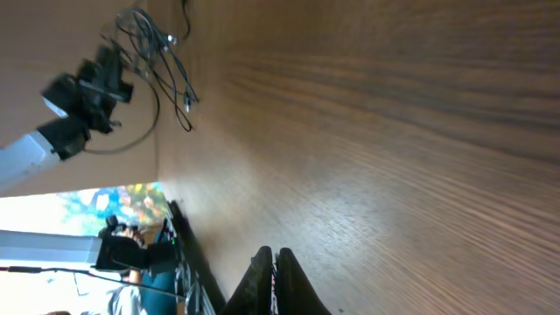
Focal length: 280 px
point [339, 165] range from camera - 182 mm
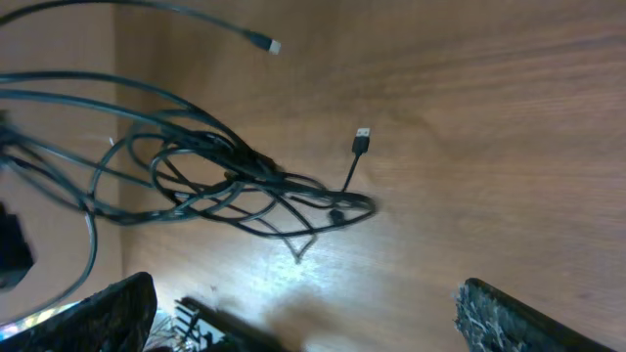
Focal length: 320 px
point [329, 149] range from camera - 365 mm
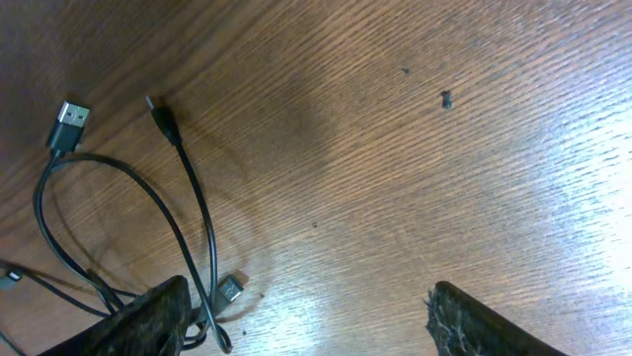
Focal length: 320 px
point [128, 334] range from camera - 64 mm
